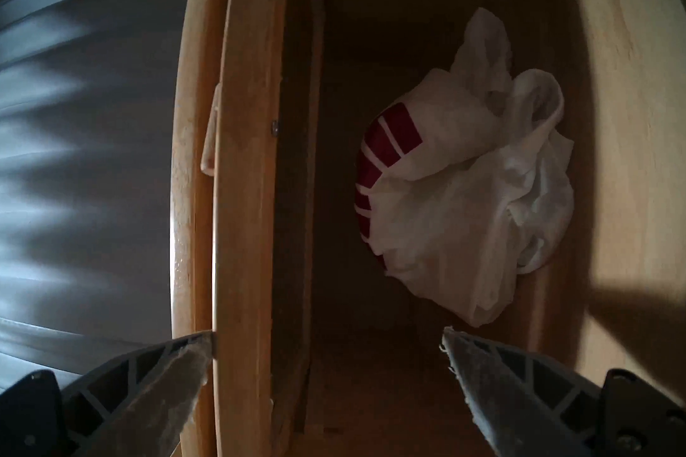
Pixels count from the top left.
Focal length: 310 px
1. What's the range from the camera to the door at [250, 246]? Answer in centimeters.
11.3 centimeters.
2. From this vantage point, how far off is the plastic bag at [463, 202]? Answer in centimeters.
19.5 centimeters.
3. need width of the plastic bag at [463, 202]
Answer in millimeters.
164 millimeters.
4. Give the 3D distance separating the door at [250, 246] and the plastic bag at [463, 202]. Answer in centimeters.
14.3 centimeters.
